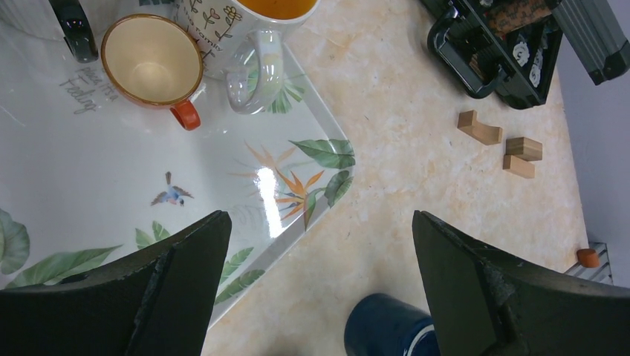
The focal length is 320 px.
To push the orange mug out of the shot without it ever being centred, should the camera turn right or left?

right

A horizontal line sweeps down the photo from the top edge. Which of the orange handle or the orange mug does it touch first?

the orange mug

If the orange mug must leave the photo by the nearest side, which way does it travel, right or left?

left

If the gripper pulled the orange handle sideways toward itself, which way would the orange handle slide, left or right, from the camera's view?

right

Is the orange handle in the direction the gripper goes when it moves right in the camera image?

no

